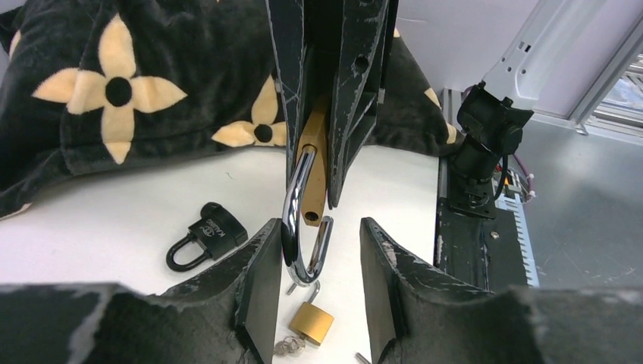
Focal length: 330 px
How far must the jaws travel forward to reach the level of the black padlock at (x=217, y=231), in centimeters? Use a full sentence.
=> Counting only the direction the gripper points, the black padlock at (x=217, y=231) is ahead of the jaw tips by 11.9 centimeters.
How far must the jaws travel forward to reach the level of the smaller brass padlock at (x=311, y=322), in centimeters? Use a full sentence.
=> Counting only the direction the gripper points, the smaller brass padlock at (x=311, y=322) is ahead of the jaw tips by 2.1 centimeters.
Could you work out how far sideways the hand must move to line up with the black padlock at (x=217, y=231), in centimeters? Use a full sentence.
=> In the left-right direction, the black padlock at (x=217, y=231) is displaced from the claw by 12.4 centimeters left.
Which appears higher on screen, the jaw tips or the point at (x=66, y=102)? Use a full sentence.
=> In the image, the point at (x=66, y=102) appears higher than the jaw tips.
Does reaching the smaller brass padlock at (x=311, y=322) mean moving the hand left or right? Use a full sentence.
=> To line up with the smaller brass padlock at (x=311, y=322), the gripper must shift left.
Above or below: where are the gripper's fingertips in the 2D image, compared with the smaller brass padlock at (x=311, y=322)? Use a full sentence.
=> In the 2D image, the gripper's fingertips are above the smaller brass padlock at (x=311, y=322).
